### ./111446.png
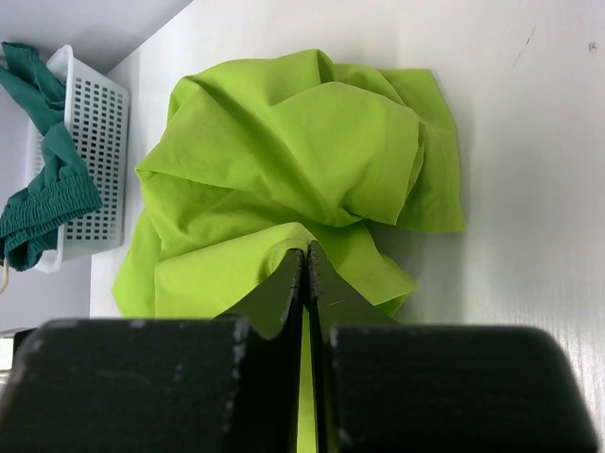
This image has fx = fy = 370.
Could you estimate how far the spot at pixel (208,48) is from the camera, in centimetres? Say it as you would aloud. Forty-four centimetres
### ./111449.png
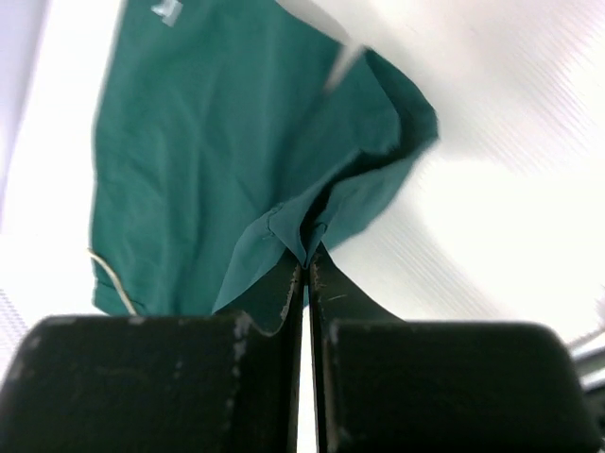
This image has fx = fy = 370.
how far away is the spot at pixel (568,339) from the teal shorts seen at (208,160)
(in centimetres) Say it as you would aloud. Thirty-nine centimetres
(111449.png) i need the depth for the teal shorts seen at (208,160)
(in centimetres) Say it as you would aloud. Forty centimetres
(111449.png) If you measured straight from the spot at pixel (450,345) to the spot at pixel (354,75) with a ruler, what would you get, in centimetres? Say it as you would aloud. Thirty centimetres
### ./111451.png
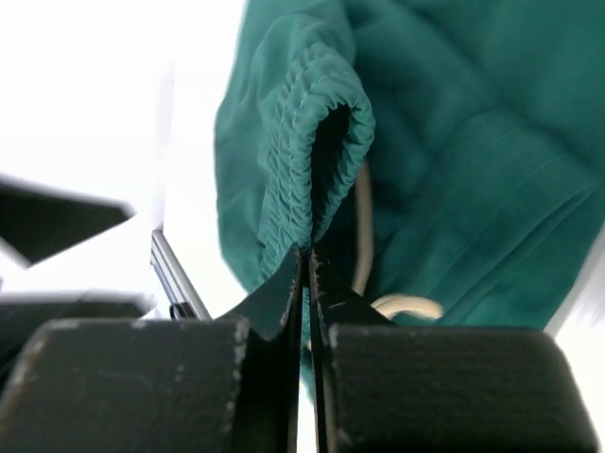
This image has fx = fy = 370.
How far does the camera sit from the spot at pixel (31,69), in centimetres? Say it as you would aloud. Fifty-one centimetres
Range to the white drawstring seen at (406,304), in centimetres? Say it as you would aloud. Nineteen centimetres
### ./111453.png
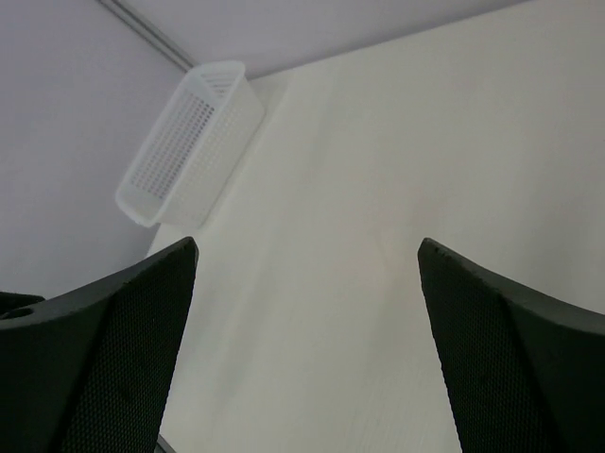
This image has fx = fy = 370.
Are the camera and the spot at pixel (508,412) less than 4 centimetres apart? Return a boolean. False
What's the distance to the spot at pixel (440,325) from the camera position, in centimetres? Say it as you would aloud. Twelve centimetres
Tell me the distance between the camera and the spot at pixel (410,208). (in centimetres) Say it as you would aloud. Forty-four centimetres
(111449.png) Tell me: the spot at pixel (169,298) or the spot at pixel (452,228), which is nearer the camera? The spot at pixel (452,228)
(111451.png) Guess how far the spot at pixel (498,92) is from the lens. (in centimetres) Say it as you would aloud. Nineteen centimetres
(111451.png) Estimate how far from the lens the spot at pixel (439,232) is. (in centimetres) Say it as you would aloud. Nineteen centimetres
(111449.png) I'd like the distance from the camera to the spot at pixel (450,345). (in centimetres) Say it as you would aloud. Three centimetres
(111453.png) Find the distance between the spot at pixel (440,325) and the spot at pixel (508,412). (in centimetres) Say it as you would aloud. Four centimetres
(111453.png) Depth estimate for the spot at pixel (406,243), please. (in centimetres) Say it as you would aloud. Forty-three centimetres
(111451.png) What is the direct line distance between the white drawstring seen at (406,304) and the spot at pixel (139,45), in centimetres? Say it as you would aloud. Fifty-eight centimetres
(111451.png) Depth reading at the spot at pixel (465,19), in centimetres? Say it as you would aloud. Nineteen centimetres
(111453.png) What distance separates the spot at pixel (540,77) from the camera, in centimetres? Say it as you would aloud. Forty centimetres
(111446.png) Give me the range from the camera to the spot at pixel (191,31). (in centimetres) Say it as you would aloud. Forty-seven centimetres
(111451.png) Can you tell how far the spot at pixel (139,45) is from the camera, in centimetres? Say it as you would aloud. Fifty-six centimetres
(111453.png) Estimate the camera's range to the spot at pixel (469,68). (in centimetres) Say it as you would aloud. Forty-seven centimetres
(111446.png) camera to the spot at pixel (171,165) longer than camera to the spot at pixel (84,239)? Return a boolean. False
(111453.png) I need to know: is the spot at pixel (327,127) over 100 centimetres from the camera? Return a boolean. False
